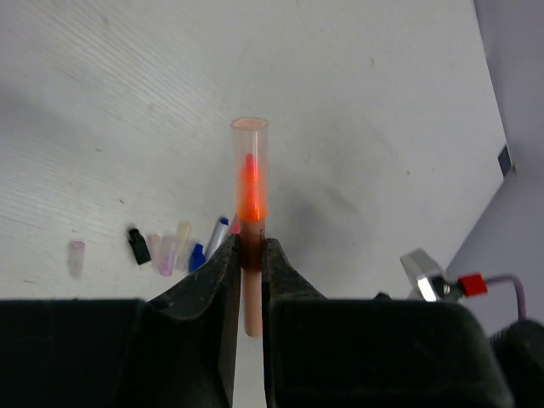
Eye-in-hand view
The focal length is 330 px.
Query: Find the distance between the spot at (536, 165) and the camera.
A: 41.2 centimetres
B: 70.1 centimetres
Result: B: 70.1 centimetres
Query: In terms of distance to the camera, which is greater: the spot at (456, 174) or the spot at (473, 28)?
A: the spot at (473, 28)
B: the spot at (456, 174)
Result: B: the spot at (456, 174)
Query: Find the depth of the spot at (184, 47).
A: 37.6 centimetres
B: 26.0 centimetres
Result: B: 26.0 centimetres
Query: Estimate how far from the lens the spot at (505, 112) is.
A: 28.6 centimetres
B: 60.5 centimetres
C: 13.5 centimetres
Result: B: 60.5 centimetres
